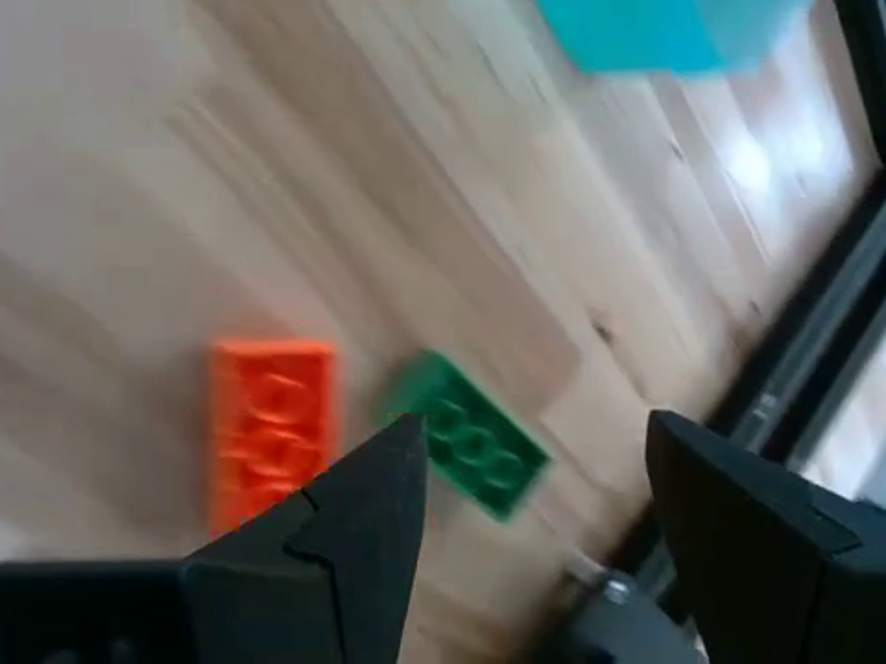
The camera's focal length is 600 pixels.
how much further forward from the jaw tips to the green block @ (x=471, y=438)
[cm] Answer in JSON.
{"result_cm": 9.3}
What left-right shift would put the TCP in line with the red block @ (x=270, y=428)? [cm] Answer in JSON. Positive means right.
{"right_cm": -7.3}
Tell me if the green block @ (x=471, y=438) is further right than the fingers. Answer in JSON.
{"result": false}
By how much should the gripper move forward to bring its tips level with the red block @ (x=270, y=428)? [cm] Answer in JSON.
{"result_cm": 5.6}
